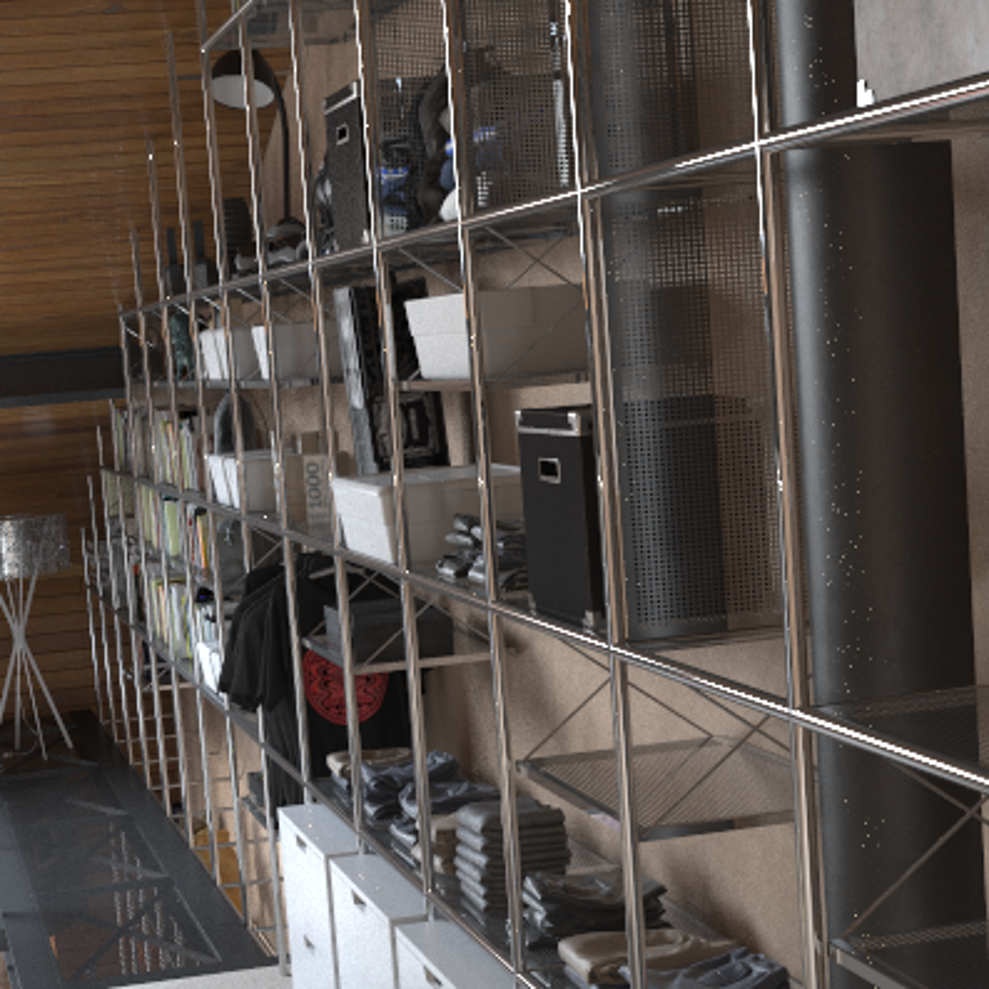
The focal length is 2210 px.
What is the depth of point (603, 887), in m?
3.58
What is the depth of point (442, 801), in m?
4.34
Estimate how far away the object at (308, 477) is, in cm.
545.3
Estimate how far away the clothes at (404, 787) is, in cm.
470.3
